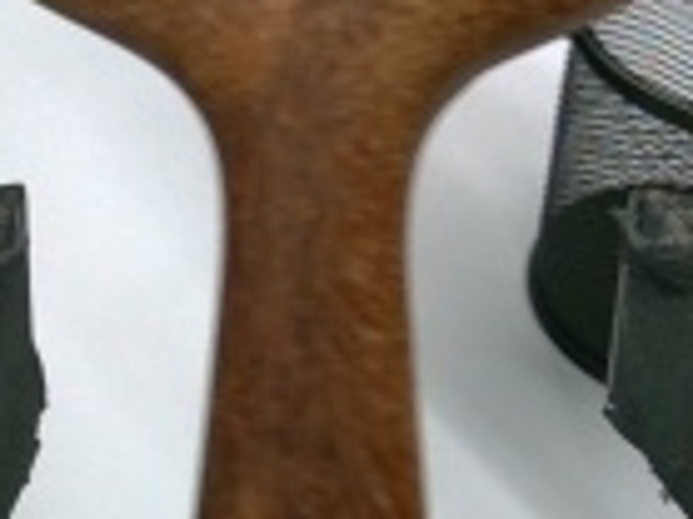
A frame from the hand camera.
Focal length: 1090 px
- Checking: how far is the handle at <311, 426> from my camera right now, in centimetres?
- About 9.4 centimetres.
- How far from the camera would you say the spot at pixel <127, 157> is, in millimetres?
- About 364 millimetres.
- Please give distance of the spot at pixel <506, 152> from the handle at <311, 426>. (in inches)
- Around 11.1 inches, point to point.
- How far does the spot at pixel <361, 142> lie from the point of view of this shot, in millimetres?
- I'd say 96 millimetres.
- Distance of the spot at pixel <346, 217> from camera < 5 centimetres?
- Nope
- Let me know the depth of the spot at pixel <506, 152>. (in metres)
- It's about 0.367 metres away.
